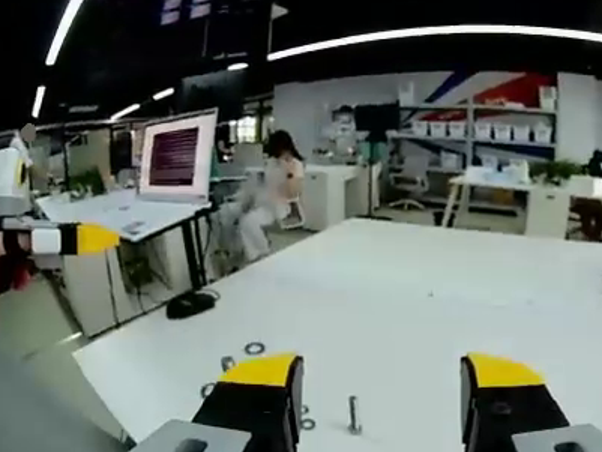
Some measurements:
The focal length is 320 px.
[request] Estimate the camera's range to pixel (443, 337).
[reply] 48.2 cm
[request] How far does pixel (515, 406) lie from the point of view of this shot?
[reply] 6.2 cm
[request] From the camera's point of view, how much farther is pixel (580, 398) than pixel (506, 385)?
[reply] 18.4 cm
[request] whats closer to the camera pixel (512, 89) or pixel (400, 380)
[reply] pixel (400, 380)
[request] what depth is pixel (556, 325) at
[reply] 43.3 cm
